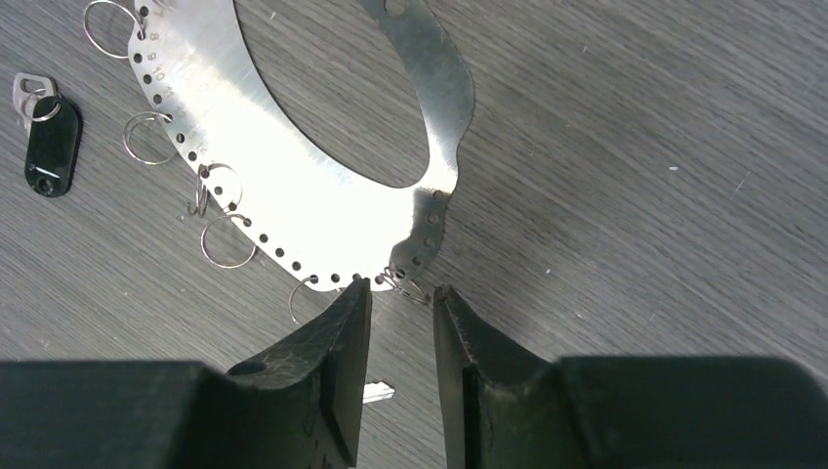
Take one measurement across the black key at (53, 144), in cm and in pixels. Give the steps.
Physical size ≈ 4.8 cm
Edges: (46, 195), (61, 97)
Size in the image = √((61 - 46)² + (195 - 97)²) = 99 px
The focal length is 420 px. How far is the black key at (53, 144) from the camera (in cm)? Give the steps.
Depth = focal length × physical size / size in the image = 420 × 4.8 / 99 = 20.4 cm
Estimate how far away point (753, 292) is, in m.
0.154
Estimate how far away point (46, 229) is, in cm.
20.9
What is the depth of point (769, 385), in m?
0.033
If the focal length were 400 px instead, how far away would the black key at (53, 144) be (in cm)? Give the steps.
Depth = focal length × physical size / size in the image = 400 × 4.8 / 99 = 19.4 cm
